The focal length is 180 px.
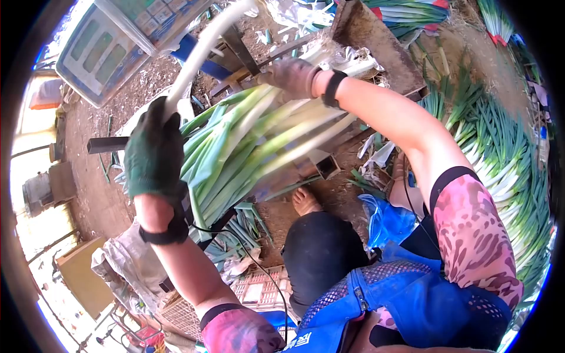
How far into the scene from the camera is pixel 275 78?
0.310m

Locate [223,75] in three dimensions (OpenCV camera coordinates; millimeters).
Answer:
(-196, -332, 474)

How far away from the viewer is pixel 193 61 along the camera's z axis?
0.146 metres

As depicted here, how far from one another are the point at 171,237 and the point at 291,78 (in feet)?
1.071

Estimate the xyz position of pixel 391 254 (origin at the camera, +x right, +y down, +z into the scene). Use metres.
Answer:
(0.207, 0.145, 0.293)

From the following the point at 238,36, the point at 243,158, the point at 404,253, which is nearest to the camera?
the point at 238,36

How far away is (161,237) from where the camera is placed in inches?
6.81

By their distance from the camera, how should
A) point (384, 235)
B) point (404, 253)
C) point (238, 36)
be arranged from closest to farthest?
point (238, 36) → point (404, 253) → point (384, 235)

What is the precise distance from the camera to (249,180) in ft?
1.524

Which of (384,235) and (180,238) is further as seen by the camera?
(384,235)

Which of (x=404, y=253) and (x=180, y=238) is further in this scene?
(x=404, y=253)

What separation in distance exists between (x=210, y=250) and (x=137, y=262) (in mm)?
407

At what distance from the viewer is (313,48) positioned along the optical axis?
13.28 inches

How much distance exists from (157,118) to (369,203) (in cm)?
76.2

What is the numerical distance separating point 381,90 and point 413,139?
85 mm

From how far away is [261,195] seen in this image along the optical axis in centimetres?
65.4

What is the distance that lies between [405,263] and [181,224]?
13.46 inches

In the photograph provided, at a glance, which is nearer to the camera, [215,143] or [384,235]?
[215,143]

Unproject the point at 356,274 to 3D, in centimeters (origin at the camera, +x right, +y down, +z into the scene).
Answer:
(11.3, 15.1, 24.8)

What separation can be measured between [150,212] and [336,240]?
0.271m

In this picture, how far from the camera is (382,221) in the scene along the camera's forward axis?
71.0cm

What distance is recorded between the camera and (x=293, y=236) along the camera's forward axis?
317 millimetres

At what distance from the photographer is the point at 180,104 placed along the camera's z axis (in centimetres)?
61.4
